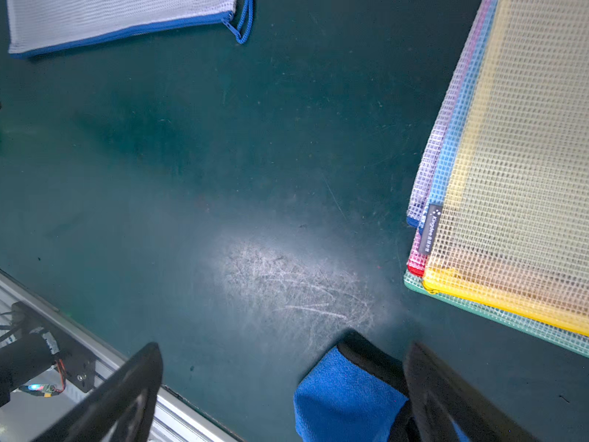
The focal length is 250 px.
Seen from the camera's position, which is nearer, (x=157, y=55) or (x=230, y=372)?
(x=157, y=55)

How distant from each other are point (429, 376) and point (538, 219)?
0.553 ft

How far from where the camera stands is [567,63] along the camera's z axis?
17.3 cm

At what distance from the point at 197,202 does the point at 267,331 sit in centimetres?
15.8

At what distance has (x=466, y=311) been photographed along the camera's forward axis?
0.725 feet

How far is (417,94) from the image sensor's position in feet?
0.671

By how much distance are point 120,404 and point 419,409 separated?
3.76 inches

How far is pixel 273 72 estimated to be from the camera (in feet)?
0.754

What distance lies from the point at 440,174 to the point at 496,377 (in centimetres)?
16.8

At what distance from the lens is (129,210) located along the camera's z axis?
1.002ft

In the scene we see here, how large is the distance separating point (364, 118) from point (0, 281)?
2.229 feet

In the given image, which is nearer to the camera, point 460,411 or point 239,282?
point 460,411

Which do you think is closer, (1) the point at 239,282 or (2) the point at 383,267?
(2) the point at 383,267

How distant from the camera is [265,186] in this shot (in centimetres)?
25.0

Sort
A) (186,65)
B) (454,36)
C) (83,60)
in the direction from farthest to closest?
1. (83,60)
2. (186,65)
3. (454,36)

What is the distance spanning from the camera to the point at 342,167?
0.228 m

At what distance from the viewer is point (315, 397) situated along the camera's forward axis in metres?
0.255

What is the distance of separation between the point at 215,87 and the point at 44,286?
44.1 centimetres

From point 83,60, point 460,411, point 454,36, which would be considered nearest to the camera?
point 460,411

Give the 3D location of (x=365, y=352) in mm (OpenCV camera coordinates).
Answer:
(68, 119, 250)

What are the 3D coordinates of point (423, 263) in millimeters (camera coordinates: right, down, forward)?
(103, 32, 210)

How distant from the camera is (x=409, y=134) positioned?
21.0 centimetres

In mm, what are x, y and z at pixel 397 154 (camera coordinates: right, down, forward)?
(85, -52, 215)
